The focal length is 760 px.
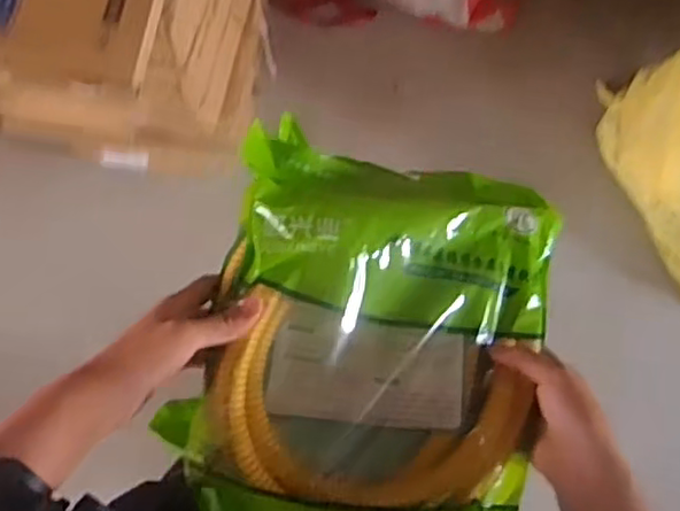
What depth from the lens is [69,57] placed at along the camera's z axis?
820mm

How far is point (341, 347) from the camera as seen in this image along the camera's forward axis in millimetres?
536

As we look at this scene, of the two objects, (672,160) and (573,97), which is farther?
(573,97)

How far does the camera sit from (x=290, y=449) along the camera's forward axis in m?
0.491

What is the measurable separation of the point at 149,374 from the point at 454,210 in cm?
23.6

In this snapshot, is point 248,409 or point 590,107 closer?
point 248,409

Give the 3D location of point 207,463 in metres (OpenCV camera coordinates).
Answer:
(-0.080, 0.127, 0.478)

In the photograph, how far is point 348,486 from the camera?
49.0 centimetres

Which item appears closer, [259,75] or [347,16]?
[259,75]

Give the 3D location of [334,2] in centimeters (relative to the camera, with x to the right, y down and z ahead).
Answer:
(-1.0, -56.2, 166.2)

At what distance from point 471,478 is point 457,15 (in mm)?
1289

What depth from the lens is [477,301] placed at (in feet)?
1.746

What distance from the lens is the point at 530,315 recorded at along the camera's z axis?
54.7 centimetres

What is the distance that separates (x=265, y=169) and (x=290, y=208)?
4.7cm

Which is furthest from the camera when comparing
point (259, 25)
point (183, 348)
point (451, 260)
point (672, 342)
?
point (672, 342)

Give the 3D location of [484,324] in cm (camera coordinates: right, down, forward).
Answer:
(10.4, 4.9, 53.6)

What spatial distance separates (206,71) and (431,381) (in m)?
0.779

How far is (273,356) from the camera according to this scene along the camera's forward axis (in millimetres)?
524

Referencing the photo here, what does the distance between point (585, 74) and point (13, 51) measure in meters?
1.297

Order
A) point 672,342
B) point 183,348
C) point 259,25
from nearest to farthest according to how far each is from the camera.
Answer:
point 183,348 → point 259,25 → point 672,342

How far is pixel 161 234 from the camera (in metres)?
1.492

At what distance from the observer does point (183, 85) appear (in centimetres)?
106.5

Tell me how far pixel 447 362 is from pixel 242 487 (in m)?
0.156
